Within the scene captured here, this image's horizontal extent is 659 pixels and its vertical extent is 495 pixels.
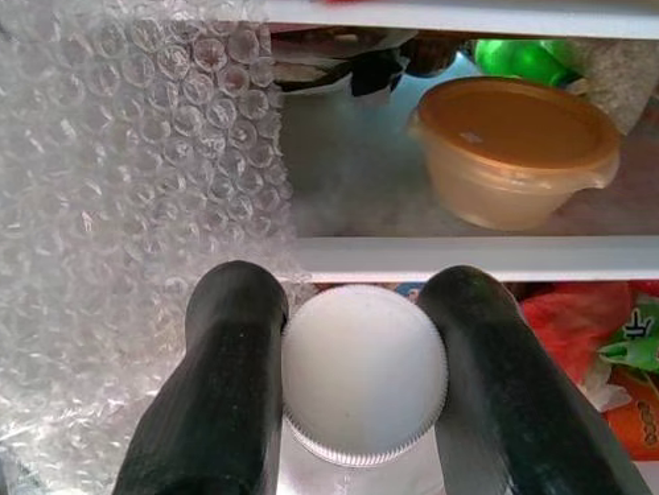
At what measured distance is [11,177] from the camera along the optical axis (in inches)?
5.42

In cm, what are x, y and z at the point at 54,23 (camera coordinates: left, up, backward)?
(7.0, 5.7, -13.6)

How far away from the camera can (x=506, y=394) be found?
0.212 ft

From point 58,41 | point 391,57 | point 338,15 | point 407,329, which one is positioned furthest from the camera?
point 391,57

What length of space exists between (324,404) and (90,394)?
127mm

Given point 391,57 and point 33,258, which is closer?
point 33,258

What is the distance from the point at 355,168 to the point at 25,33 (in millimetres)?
299

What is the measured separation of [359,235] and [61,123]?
0.780ft

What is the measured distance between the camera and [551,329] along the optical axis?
1.482ft

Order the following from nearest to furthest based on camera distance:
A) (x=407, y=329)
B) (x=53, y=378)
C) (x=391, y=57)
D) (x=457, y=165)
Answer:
(x=407, y=329), (x=53, y=378), (x=457, y=165), (x=391, y=57)

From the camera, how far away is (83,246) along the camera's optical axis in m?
0.155

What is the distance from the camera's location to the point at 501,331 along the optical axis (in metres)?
0.078

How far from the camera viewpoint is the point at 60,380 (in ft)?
0.549

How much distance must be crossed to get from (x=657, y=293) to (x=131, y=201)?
43.8 centimetres

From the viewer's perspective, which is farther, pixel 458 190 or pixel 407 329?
pixel 458 190

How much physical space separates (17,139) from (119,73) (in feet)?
0.108

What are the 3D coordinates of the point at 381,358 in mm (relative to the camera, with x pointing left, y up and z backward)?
(-8, -17, -83)

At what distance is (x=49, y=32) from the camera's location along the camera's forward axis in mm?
135

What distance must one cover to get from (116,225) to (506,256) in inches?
10.24

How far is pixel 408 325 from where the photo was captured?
0.086m

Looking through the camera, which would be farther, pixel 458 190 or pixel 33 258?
pixel 458 190

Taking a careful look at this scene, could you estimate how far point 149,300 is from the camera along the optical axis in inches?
6.84

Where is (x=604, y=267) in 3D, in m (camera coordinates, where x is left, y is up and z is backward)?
(-0.178, -0.013, -0.347)
